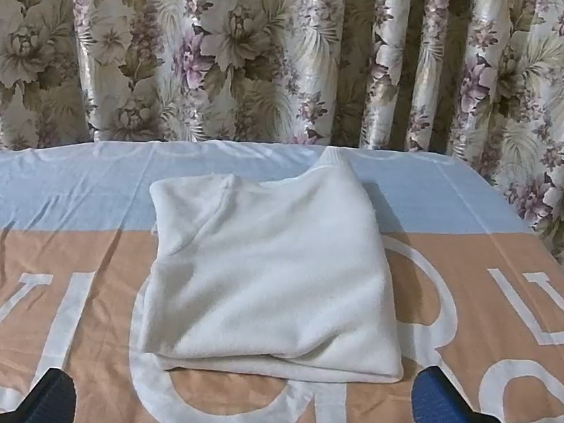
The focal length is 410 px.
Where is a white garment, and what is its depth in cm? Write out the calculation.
Location: (266, 276)
Edges: (153, 262), (388, 265)
Apparent span = √((388 − 153)² + (265 − 262)²) = 235 px
Real span ≈ 18.2 cm
Distance from the camera = focal length × real span / apparent span = 410 × 18.2 / 235 = 31.8 cm
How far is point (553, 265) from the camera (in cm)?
38.8
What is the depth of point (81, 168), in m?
0.56
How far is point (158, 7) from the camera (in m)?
0.71
